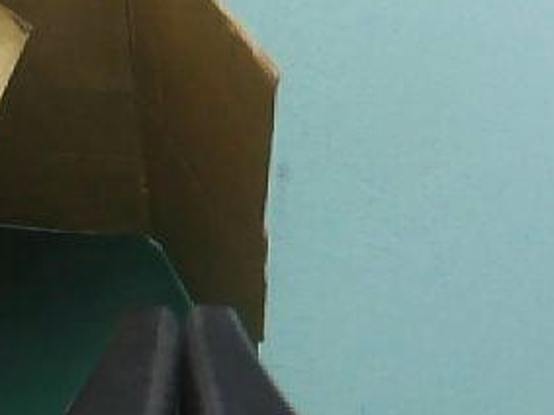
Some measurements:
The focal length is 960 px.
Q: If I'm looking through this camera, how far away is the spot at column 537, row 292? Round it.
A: around 43 cm
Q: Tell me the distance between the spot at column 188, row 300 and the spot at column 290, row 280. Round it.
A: around 4 cm
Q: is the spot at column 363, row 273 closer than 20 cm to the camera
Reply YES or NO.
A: NO
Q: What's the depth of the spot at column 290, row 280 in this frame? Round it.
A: around 42 cm
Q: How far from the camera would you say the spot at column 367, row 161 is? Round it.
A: around 47 cm
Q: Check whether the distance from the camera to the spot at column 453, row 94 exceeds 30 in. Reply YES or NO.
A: NO
